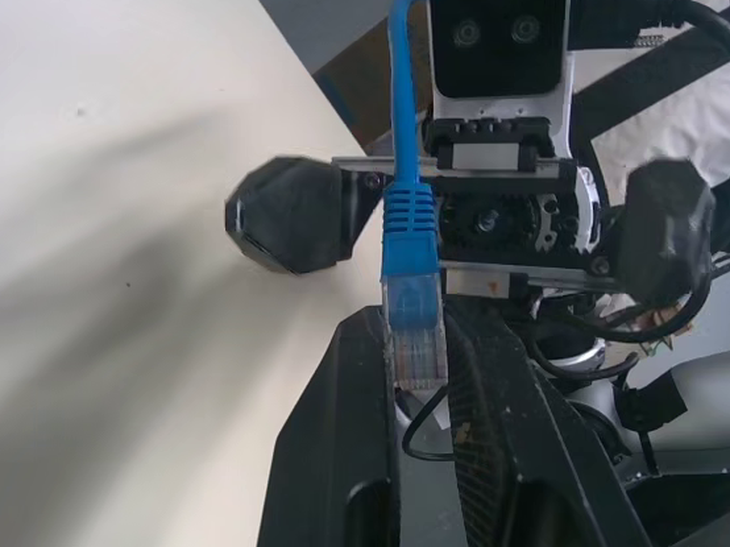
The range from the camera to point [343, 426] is 0.066 m.
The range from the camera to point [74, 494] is 0.153 m.
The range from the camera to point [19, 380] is 0.156 m.
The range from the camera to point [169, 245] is 0.246 m.
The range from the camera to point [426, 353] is 0.084 m.
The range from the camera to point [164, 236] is 0.245 m.
